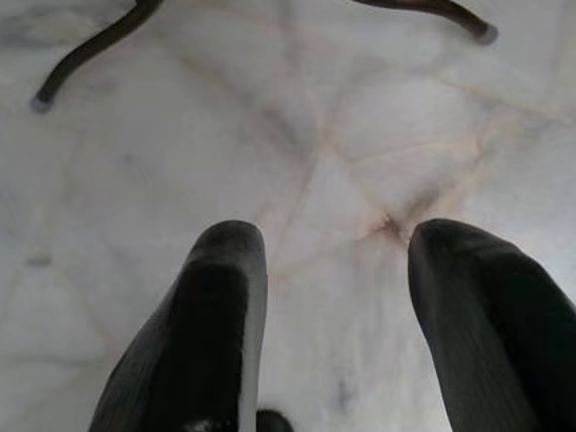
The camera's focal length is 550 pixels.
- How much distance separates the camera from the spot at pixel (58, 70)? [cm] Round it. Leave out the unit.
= 72
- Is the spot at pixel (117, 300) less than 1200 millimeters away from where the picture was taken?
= Yes.
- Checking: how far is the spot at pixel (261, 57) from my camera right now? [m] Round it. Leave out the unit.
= 0.78
